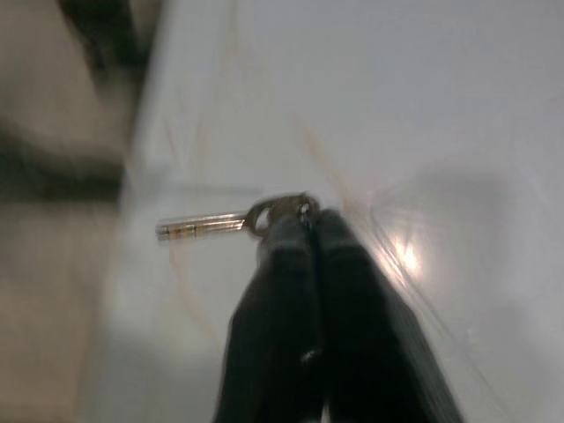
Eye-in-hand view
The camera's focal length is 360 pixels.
depth at the spot at pixel (175,284):
178 millimetres
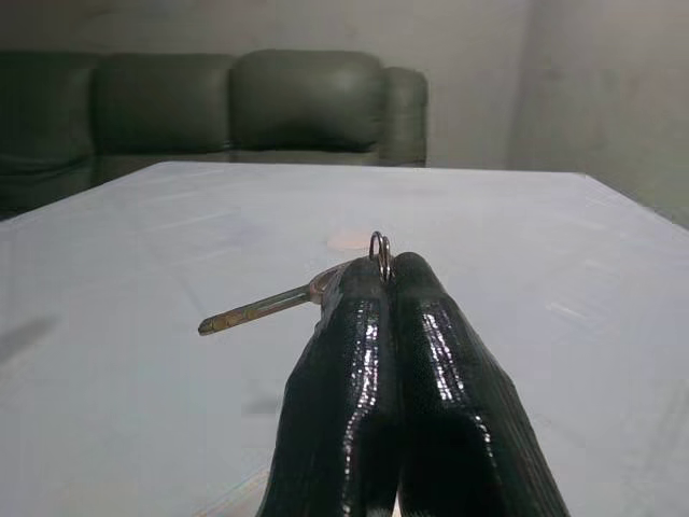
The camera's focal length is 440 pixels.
depth at the spot at pixel (135,218):
502 millimetres
